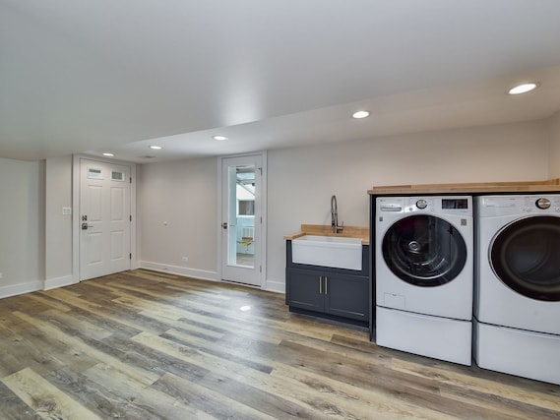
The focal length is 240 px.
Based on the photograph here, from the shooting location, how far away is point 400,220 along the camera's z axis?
2070 mm

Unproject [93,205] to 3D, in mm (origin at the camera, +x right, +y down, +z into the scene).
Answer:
(-3296, -88, 4267)

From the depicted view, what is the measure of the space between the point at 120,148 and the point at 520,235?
4588mm

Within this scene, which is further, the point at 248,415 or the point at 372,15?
the point at 248,415

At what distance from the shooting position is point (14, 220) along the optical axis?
11.5 ft

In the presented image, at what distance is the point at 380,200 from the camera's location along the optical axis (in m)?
2.14

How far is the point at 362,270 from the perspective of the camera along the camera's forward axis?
245cm

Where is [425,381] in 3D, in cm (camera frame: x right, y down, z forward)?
(107, 126, 173)

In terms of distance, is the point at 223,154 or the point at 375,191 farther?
the point at 223,154

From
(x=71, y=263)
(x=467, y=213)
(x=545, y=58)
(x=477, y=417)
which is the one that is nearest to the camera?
(x=545, y=58)

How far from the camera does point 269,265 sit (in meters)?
3.68

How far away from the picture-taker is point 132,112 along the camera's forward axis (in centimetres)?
176

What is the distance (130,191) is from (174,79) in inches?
171

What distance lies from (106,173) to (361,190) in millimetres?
4496

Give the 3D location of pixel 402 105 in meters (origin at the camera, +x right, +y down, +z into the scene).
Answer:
(1.04, -0.89, 2.00)

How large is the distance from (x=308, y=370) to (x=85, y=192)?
4523 mm

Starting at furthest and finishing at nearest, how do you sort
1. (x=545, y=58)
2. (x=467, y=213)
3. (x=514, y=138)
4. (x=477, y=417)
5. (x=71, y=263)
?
(x=71, y=263) → (x=514, y=138) → (x=467, y=213) → (x=477, y=417) → (x=545, y=58)

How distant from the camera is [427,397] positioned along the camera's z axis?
158 cm

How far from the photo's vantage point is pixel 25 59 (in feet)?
3.68

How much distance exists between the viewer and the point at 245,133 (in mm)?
2754

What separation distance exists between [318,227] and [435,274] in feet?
5.16

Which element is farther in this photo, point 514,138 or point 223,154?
point 223,154

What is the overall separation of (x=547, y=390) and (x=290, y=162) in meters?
3.22
